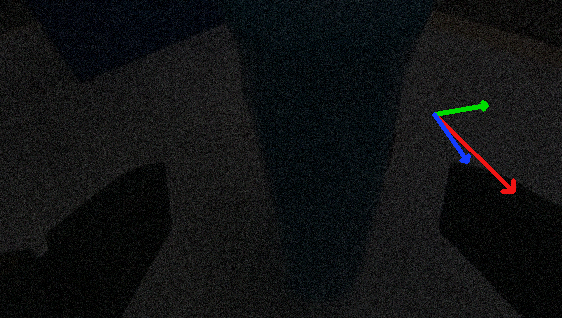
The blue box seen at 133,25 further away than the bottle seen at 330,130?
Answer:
yes
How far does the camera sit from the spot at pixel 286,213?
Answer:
10.6 centimeters
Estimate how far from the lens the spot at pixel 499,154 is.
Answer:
23.0 centimeters
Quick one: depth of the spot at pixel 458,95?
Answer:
27.7 centimeters
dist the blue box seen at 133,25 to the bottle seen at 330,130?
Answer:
36.1 centimeters
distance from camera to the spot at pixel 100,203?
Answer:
6.8 centimeters
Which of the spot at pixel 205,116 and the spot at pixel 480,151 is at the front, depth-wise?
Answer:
the spot at pixel 480,151
